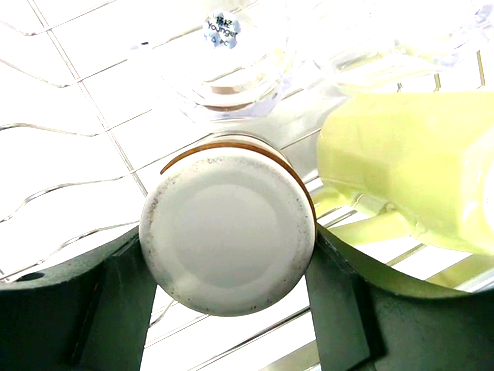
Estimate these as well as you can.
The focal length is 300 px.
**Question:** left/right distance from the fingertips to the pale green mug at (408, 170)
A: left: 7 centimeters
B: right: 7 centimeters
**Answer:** B

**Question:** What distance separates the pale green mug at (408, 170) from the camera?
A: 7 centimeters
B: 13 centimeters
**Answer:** B

